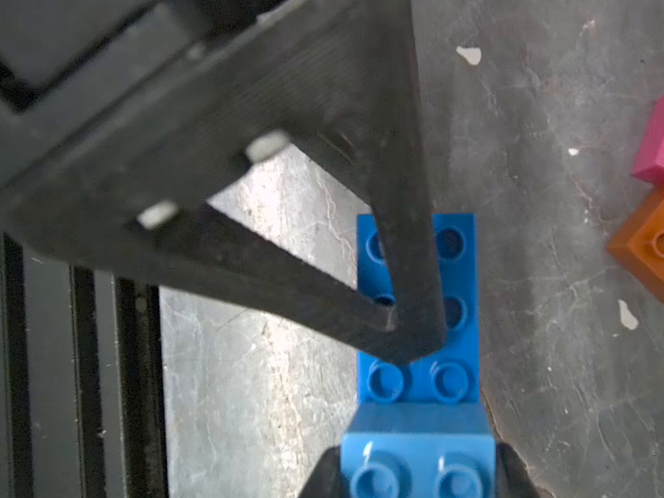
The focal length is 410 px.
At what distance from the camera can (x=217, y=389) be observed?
179 millimetres

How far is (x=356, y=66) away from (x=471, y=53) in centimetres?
13.0

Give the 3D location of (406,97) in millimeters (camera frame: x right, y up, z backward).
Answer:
(10, 19, -53)

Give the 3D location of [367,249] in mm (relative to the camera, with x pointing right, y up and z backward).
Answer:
(10, 0, -106)

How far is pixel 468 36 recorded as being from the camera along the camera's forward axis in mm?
156

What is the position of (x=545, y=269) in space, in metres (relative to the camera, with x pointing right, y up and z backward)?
(0.085, -0.008, -0.147)

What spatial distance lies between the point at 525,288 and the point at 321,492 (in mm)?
107

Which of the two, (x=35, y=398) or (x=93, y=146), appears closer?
(x=93, y=146)

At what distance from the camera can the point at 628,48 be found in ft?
0.46

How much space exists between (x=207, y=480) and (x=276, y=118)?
16.5cm

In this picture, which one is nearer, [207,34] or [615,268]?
[207,34]

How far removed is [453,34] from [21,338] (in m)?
0.21

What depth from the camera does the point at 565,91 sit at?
14.6cm

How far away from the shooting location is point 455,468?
76 millimetres

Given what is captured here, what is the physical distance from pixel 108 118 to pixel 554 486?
176 millimetres

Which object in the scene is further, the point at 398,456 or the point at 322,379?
the point at 322,379

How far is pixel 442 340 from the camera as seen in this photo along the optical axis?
0.09 m

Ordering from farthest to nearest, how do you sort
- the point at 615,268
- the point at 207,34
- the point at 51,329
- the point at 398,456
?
the point at 51,329
the point at 615,268
the point at 398,456
the point at 207,34

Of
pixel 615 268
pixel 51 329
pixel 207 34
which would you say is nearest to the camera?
pixel 207 34

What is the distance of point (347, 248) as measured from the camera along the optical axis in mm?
166

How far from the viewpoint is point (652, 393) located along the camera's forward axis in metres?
0.14

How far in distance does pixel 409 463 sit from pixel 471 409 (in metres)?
0.02

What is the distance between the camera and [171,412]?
183 millimetres
